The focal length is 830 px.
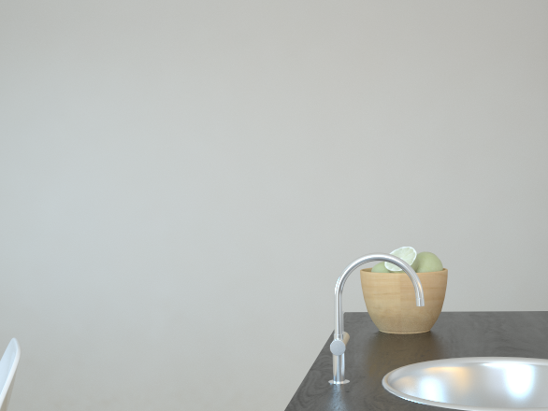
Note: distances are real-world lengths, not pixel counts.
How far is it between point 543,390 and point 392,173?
303 centimetres

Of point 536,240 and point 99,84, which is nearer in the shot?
point 536,240

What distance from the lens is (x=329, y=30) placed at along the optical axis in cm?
451

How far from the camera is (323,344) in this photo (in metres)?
4.53

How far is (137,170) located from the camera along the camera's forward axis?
469cm

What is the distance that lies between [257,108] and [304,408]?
3467mm

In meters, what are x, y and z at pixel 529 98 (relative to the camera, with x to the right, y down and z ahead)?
(1.38, -0.58, 4.34)

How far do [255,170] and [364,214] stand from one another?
65 centimetres

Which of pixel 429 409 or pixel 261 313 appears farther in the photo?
pixel 261 313

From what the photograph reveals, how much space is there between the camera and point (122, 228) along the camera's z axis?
471cm

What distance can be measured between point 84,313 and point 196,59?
60.8 inches

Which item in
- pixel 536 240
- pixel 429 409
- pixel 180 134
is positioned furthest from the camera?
pixel 180 134

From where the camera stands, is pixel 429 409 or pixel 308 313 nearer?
pixel 429 409

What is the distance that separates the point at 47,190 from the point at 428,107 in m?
2.18

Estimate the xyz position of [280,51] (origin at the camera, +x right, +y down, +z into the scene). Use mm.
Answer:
(34, -850, 4562)

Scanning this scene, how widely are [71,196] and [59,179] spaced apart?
0.39 feet

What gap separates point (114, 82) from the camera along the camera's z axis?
15.5 ft

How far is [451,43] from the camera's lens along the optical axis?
4405mm

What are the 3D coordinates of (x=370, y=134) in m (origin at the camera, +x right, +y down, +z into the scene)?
(0.53, -0.39, 4.48)

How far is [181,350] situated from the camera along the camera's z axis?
4.66 meters

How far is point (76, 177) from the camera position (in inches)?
187

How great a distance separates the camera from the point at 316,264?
453 centimetres

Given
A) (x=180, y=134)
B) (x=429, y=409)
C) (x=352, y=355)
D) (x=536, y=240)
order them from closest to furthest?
(x=429, y=409), (x=352, y=355), (x=536, y=240), (x=180, y=134)
